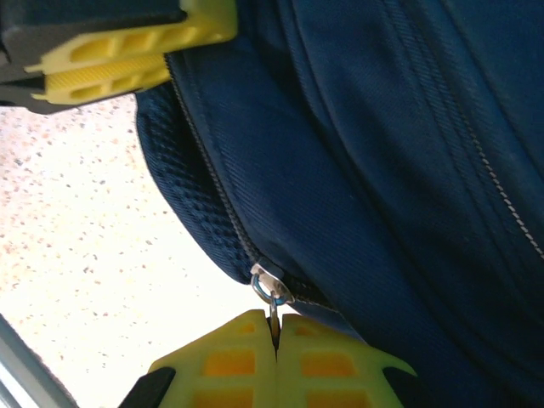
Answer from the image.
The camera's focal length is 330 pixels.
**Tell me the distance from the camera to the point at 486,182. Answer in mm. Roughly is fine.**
approximately 80 millimeters

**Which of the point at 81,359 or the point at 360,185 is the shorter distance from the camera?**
the point at 360,185

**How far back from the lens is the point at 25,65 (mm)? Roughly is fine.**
approximately 71 millimeters

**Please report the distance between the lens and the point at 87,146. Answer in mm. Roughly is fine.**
approximately 200 millimeters

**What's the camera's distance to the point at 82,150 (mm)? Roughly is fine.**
approximately 201 millimeters

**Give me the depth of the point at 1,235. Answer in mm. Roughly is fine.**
approximately 218 millimeters

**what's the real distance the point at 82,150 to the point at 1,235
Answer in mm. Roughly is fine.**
approximately 84 millimeters

